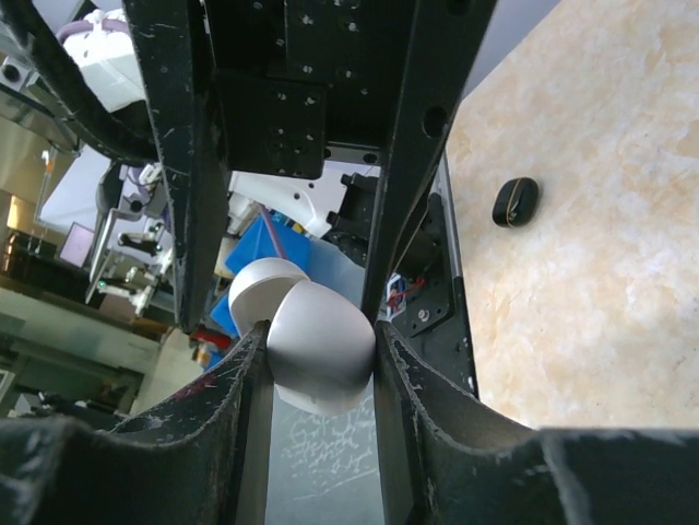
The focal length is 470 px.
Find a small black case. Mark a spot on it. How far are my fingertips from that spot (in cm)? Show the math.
Where the fingertips would meet: at (327, 331), depth ≈ 14.9 cm
Small black case: at (518, 197), depth ≈ 47.0 cm
Ahead = object depth - fingertip depth = 47.0 - 14.9 = 32.1 cm
Right of the fingertips ≈ 18.2 cm
Down from the fingertips ≈ -8.9 cm
Total distance = sqrt(ahead^2 + right^2 + down^2) = sqrt(32.1^2 + 18.2^2 + (-8.9)^2) = 38.0 cm
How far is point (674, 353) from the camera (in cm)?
30.8
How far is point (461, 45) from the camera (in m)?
0.131
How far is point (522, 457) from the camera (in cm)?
3.3
